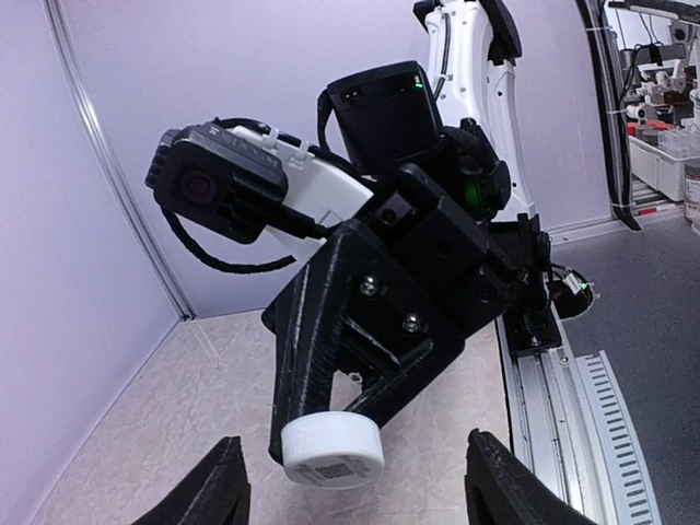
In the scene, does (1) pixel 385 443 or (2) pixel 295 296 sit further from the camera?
(1) pixel 385 443

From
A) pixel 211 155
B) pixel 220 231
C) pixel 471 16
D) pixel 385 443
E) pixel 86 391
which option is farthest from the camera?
pixel 86 391

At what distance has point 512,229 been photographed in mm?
428

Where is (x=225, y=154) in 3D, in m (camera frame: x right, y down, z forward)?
(-0.045, -0.039, 0.132)

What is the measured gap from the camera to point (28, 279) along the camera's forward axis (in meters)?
0.548

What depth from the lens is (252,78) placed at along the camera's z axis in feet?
2.100

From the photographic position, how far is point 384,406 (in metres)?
0.125

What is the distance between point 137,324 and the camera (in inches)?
31.13

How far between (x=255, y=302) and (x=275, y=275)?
10.5cm

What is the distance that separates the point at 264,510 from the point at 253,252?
22.20 inches

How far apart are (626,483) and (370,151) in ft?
1.163

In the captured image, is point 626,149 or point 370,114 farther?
point 626,149

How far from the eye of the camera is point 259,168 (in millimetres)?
138

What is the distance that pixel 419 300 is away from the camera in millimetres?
134

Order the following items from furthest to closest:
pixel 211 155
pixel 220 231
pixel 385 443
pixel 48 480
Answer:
pixel 48 480
pixel 385 443
pixel 220 231
pixel 211 155

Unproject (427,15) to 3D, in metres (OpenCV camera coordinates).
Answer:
(0.078, -0.254, 0.337)

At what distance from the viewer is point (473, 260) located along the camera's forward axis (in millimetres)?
137

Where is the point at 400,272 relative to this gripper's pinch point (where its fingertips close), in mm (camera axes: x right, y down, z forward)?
(16, -47, 42)

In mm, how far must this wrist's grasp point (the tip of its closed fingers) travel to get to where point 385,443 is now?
347

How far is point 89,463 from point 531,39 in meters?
1.028

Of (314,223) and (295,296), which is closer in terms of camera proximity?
(295,296)

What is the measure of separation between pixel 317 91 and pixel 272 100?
0.087m

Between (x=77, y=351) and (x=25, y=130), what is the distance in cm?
46.6

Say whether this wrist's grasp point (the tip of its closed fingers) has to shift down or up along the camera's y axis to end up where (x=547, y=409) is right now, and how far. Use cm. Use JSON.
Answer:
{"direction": "down", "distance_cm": 10.7}

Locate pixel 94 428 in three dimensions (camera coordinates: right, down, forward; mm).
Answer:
(-514, 331, 608)

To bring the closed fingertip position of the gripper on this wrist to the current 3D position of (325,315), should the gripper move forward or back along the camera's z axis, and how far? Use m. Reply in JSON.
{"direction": "forward", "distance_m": 0.020}

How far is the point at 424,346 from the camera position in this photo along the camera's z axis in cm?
13.2
